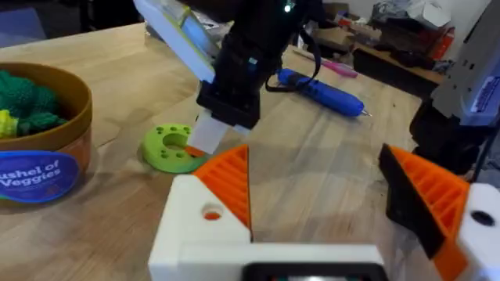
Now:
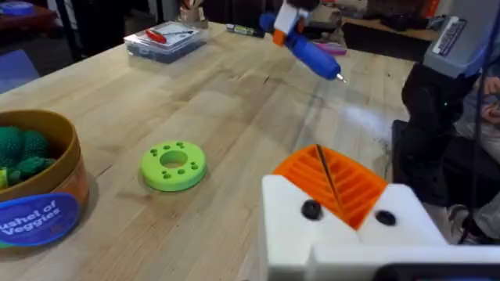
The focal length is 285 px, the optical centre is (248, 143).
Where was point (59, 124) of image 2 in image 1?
[76, 86]
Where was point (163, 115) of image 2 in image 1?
[173, 100]
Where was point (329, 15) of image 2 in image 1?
[343, 38]
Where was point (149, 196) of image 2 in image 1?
[146, 172]
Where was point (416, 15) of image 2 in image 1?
[425, 55]
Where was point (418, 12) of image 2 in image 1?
[427, 53]
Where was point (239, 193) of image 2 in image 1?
hidden
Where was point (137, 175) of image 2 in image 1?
[137, 152]
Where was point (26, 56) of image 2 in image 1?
[36, 16]
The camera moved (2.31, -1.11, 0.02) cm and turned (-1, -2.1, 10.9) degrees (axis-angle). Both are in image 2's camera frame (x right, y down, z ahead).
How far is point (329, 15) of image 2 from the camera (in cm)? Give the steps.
In image 1: (343, 38)
Lens distortion: small
With the camera's turn undone = (343, 38) rotated by (1, 2.1, -10.9) degrees = (333, 14)
Disparity in x = 333 - 329 = 4 px, too small to triangulate
Depth: about 163.1 cm
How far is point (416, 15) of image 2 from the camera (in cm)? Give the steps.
In image 1: (425, 55)
Lens distortion: small
With the camera's turn undone = (425, 55) rotated by (1, 2.1, -10.9) degrees = (420, 14)
Disparity in x = 420 - 416 = 4 px, too small to triangulate
Depth: about 176.8 cm
